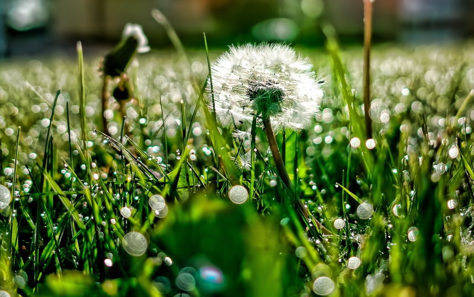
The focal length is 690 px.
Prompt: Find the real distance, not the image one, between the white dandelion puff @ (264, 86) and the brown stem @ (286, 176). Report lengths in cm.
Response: 3.6 centimetres

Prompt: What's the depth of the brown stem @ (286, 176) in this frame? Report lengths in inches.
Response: 10.7 inches

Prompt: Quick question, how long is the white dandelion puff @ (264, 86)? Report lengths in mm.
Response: 45 millimetres

